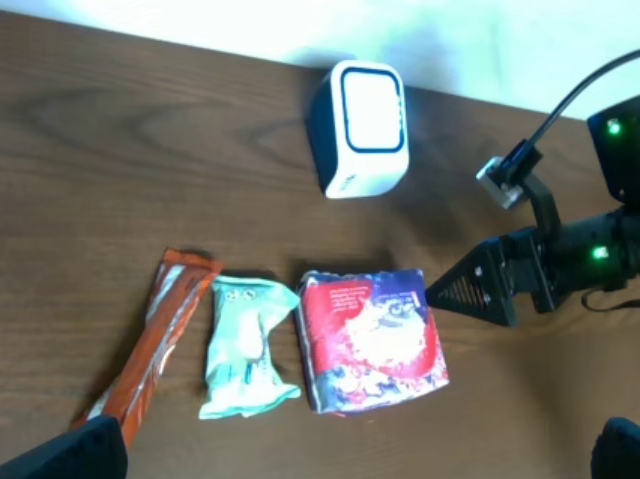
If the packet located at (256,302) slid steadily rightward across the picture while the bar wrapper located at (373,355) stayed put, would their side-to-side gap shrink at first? yes
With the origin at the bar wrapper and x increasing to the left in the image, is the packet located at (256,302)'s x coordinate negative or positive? positive
